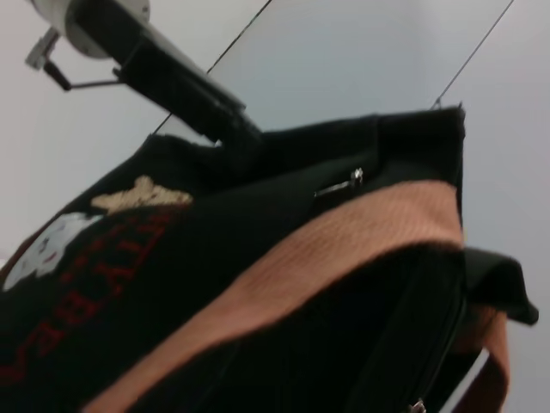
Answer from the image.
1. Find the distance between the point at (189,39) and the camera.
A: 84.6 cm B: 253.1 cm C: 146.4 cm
A
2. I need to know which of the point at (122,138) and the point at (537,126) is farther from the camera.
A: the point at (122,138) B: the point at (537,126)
A
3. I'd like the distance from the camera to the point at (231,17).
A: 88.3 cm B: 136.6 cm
A
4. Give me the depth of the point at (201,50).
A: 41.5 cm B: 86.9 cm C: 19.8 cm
B
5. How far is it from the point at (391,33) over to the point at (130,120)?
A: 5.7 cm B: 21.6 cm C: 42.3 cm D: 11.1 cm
C
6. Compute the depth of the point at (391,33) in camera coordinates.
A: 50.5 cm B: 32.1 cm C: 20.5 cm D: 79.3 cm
D
